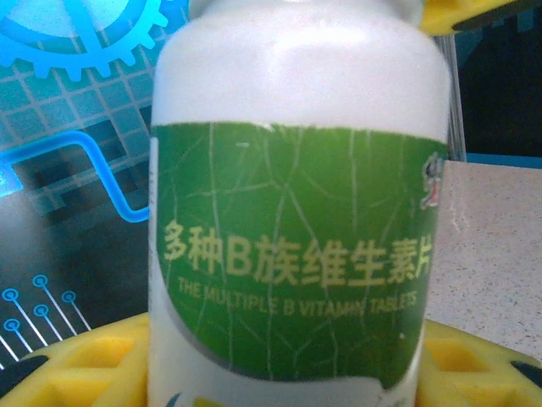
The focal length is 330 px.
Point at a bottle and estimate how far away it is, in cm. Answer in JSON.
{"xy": [300, 112], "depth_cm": 4.3}
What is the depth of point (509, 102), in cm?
60.4
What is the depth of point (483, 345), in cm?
6.5
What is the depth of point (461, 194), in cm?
55.2
